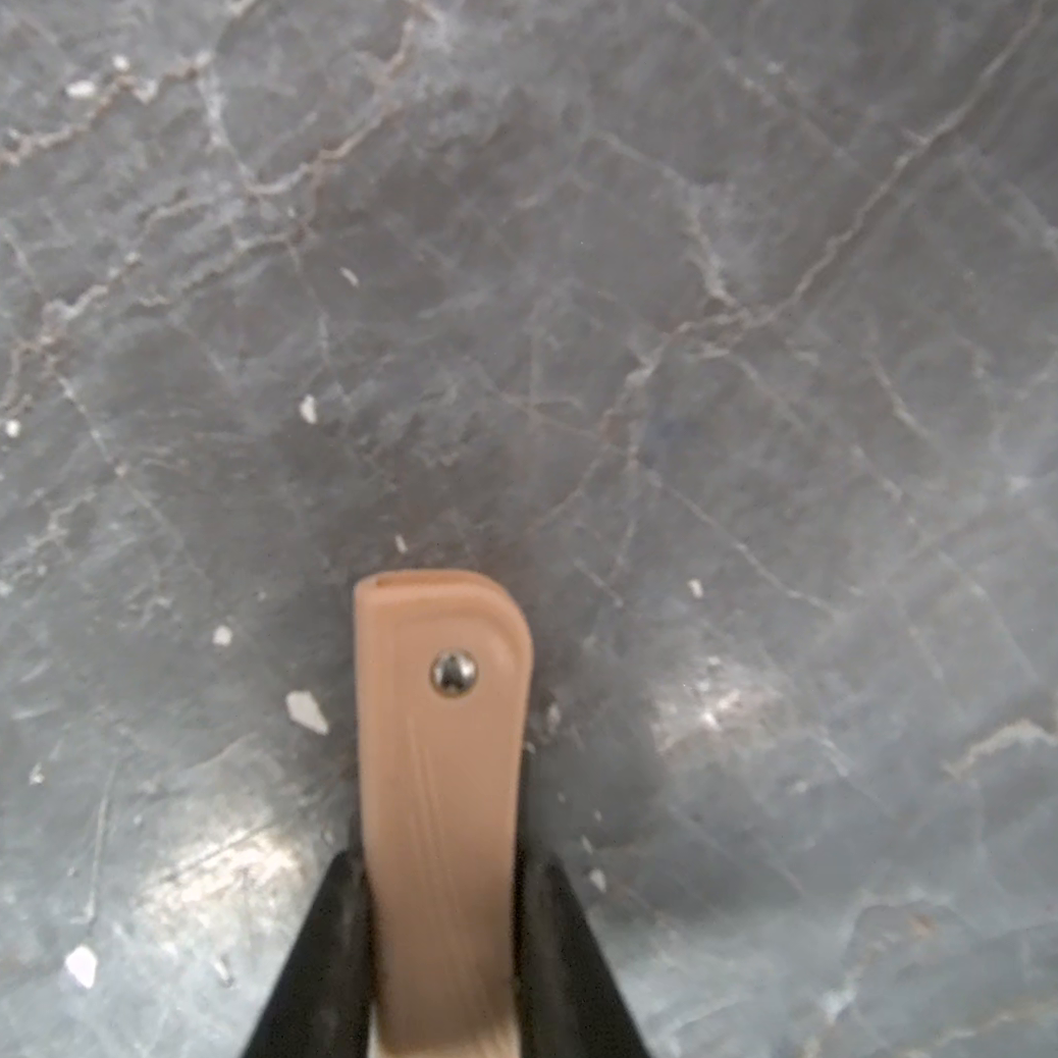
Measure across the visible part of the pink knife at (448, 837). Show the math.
Physical span ≈ 1.9 cm
Edge pixels: (363, 837), (516, 837)
Span in pixels = 516 − 363 = 153 px
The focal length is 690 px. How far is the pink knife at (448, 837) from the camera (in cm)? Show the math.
Depth = focal length × physical span / span in pixels = 690 × 1.9 / 153 = 8.6 cm
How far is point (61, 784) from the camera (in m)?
0.094
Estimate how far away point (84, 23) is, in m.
0.079
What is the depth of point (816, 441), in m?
0.086
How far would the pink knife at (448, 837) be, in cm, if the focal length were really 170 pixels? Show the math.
Depth = focal length × physical span / span in pixels = 170 × 1.9 / 153 = 2.1 cm
